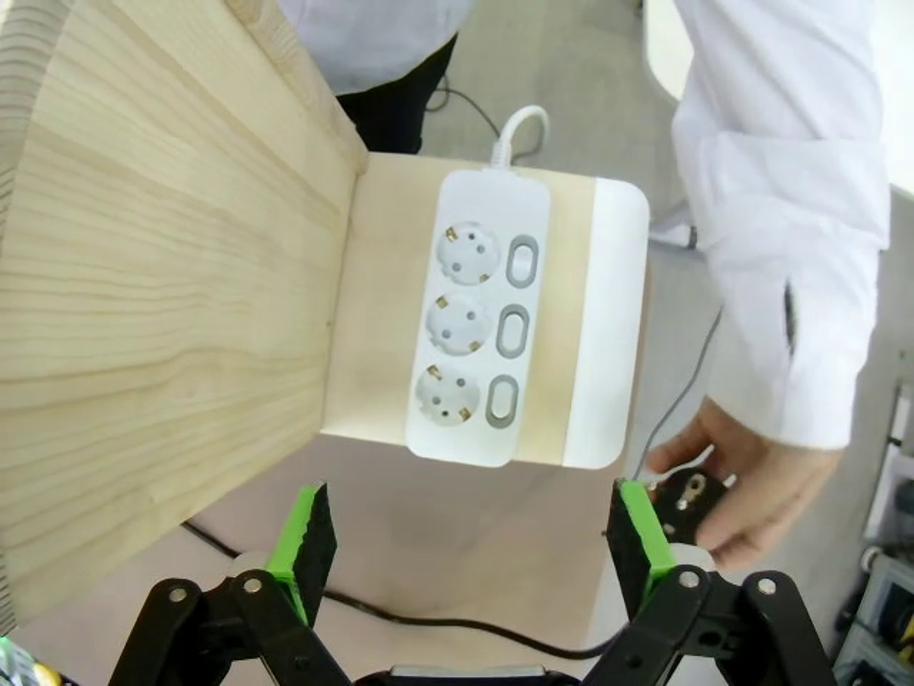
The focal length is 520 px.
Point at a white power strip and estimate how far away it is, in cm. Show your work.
Pixel: (477, 335)
Edges: (458, 461), (499, 169)
Apparent span = sqrt((499 - 458)**2 + (461 - 169)**2) = 295 px
Real span ~ 17.8 cm
Depth = focal length * real span / apparent span = 520 * 17.8 / 295 = 31.4 cm
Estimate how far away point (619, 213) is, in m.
0.339
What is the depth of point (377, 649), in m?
0.404
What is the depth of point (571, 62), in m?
1.229
